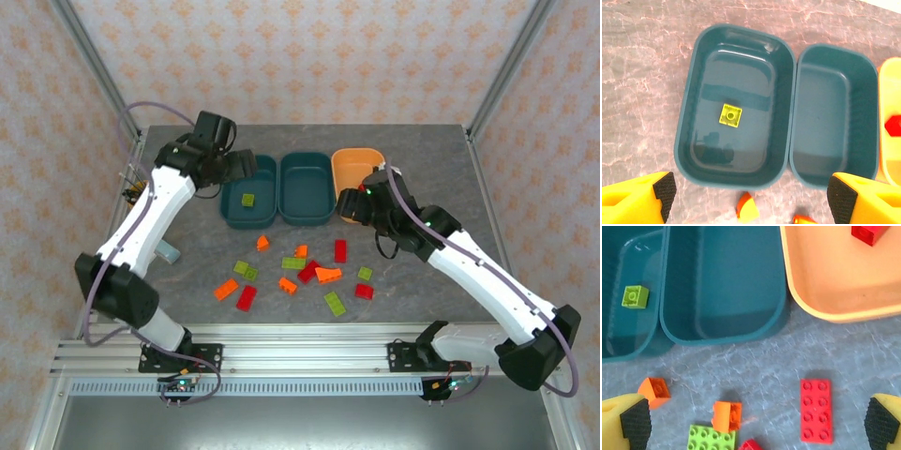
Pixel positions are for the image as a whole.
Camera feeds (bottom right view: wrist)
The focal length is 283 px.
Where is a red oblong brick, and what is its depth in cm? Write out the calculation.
Location: (816, 410)
Edges: (816, 379), (816, 443)
Size in pixels = 443 − 379 = 64 px
True size ≈ 6.4 cm
Distance from the camera = focal length × true size ÷ size in pixels = 283 × 6.4 ÷ 64 = 28.3 cm
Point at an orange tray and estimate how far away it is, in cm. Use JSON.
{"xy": [897, 274], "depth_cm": 31.9}
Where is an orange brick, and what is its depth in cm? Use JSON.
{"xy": [727, 415], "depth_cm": 31.7}
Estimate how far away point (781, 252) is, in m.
0.315
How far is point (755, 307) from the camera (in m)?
0.376
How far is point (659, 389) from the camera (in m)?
0.381
